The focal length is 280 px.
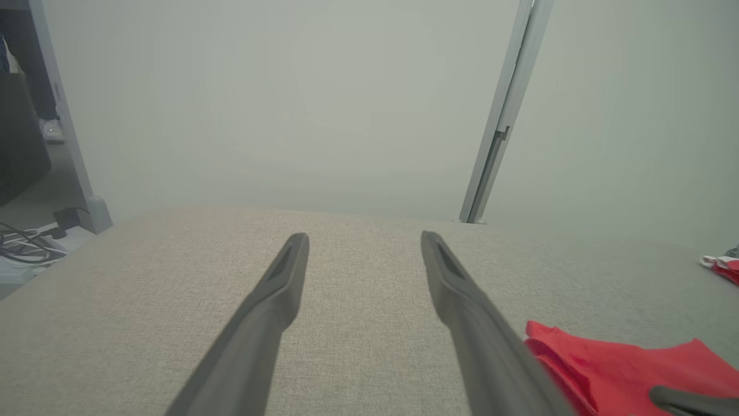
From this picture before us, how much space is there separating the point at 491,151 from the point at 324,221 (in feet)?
1.641

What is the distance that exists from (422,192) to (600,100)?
478 millimetres

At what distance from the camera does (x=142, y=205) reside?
2.278ft

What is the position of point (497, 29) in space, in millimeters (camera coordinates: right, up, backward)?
(276, 364, -594)

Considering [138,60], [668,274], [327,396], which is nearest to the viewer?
[327,396]

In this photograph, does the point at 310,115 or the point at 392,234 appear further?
the point at 310,115

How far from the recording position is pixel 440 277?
83mm

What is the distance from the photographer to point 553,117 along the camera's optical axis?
0.688 metres

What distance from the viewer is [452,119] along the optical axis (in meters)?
0.670

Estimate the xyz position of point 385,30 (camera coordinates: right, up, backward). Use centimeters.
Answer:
(3.8, 34.9, -57.9)

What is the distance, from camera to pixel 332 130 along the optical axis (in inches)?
25.97

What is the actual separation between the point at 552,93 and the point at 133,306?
0.847m

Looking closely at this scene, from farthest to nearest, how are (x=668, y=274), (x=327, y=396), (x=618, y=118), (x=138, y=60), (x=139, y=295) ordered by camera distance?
(x=618, y=118) → (x=138, y=60) → (x=668, y=274) → (x=139, y=295) → (x=327, y=396)

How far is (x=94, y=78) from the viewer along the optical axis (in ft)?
1.829

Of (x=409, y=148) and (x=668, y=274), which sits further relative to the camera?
(x=409, y=148)

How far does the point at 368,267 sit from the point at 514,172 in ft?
1.941

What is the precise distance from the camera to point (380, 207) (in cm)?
75.7

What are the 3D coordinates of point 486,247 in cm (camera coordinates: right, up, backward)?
(16.9, -6.5, -40.6)

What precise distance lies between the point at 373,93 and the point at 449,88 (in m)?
0.171

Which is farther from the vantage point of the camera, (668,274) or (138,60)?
(138,60)

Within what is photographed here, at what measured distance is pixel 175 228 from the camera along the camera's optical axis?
392 millimetres

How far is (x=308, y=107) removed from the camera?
2.076 feet

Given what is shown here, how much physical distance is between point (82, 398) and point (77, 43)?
67.5cm
